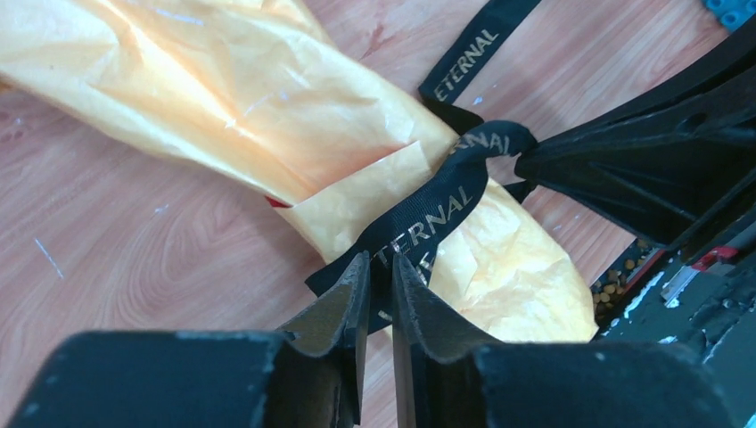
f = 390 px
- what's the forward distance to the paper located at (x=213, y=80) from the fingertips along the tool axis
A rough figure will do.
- 6 centimeters.
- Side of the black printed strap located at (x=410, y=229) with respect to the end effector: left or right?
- Right.
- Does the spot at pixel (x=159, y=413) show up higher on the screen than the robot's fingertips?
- No.
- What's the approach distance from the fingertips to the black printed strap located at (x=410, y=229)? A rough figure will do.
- 1 centimeter.
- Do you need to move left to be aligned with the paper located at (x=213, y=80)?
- Yes.
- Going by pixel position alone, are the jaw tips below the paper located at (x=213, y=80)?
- Yes.
